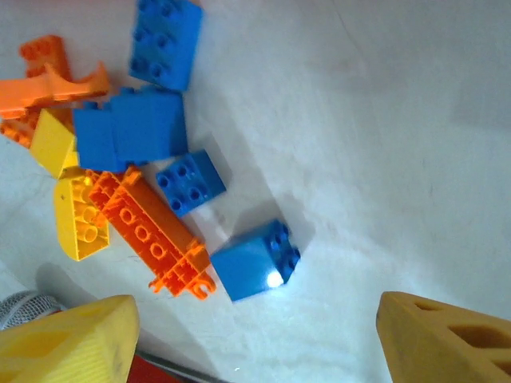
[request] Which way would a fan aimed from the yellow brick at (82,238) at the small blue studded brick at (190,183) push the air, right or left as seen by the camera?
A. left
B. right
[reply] B
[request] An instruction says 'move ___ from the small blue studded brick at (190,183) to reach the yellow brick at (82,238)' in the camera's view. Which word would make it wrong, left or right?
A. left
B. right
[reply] B
